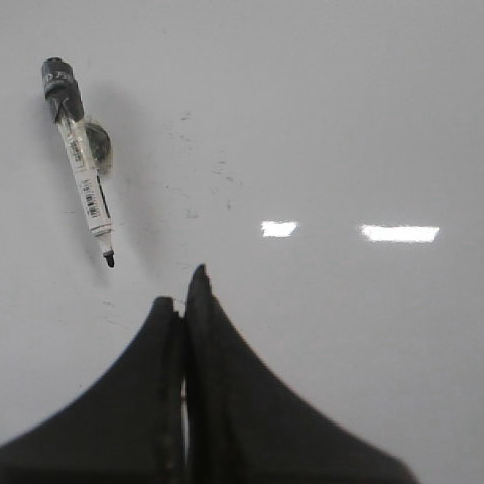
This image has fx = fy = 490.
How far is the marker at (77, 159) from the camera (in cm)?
31.8
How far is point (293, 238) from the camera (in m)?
0.323
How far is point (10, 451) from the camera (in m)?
0.057
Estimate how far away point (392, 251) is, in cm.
31.7
